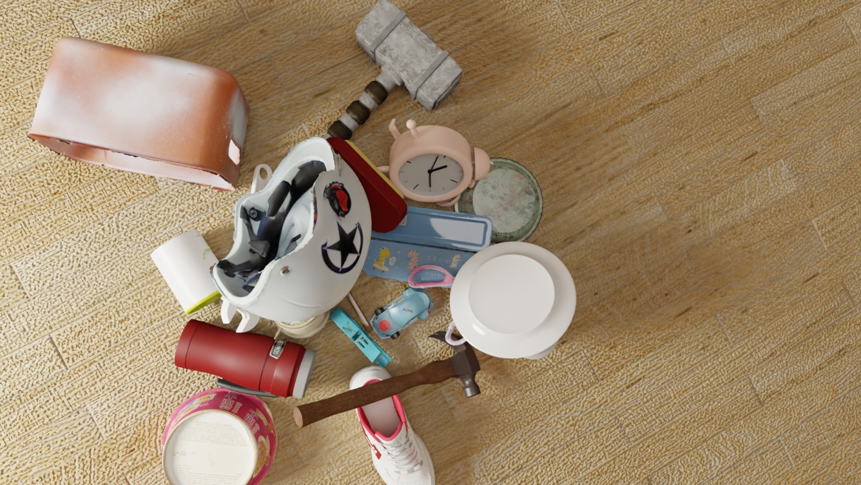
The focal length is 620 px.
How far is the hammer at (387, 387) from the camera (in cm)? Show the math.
Edges: (300, 427), (478, 361)
True size across the view ≈ 28.9 cm
Apparent size = √((478 - 300)² + (427 - 361)²) = 190 px
Distance = focal length · true size / apparent size = 620 · 28.9 / 190 = 94.3 cm
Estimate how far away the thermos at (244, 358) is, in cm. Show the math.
Edges: (177, 344), (309, 377)
True size across the view ≈ 21.3 cm
Apparent size = √((309 - 177)² + (377 - 344)²) = 136 px
Distance = focal length · true size / apparent size = 620 · 21.3 / 136 = 97.1 cm
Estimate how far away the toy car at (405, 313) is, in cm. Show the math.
Edges: (374, 331), (428, 295)
True size across the view ≈ 10.6 cm
Apparent size = √((428 - 374)² + (331 - 295)²) = 65 px
Distance = focal length · true size / apparent size = 620 · 10.6 / 65 = 101.1 cm
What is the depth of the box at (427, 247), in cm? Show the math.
Edges: (371, 233), (483, 249)
True size across the view ≈ 18.4 cm
Apparent size = √((483 - 371)² + (249 - 233)²) = 113 px
Distance = focal length · true size / apparent size = 620 · 18.4 / 113 = 101.0 cm
